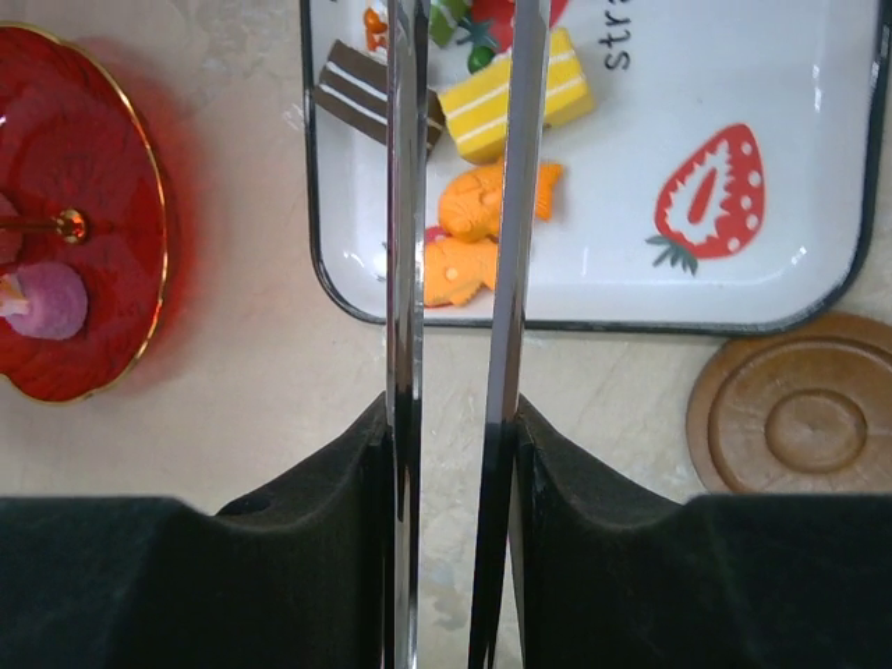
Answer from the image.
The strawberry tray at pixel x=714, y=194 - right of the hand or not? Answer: yes
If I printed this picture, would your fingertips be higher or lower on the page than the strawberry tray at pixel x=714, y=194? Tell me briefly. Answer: The fingertips are lower in the picture.
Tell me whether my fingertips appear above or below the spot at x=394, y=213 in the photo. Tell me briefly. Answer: The fingertips appear below the spot at x=394, y=213 in the photo.
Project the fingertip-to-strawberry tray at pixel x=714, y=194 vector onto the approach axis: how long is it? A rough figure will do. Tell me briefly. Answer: Estimated 13 cm.
